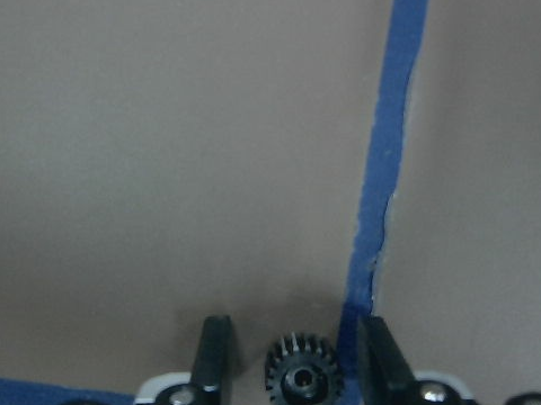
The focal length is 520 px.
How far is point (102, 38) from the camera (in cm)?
14.8
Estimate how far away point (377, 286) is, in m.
0.154
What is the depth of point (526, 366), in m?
0.157
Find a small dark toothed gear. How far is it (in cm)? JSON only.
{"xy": [303, 378], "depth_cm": 14.7}
